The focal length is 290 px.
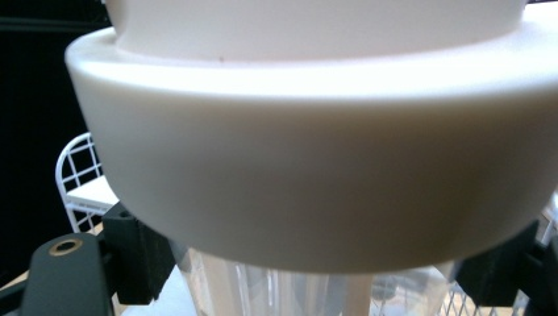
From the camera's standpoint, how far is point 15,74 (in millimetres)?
1011

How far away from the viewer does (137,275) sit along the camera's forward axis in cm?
7.8

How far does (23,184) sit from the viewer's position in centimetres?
104.9

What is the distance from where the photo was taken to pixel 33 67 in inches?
41.59

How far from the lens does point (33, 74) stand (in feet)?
3.475

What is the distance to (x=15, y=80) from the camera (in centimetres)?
101.3

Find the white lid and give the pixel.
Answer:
(309, 163)

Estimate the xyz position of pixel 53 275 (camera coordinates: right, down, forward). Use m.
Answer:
(-0.048, 0.025, 0.060)

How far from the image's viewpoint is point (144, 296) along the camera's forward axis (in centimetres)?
8.0

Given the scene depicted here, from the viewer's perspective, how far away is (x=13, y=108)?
1016 millimetres
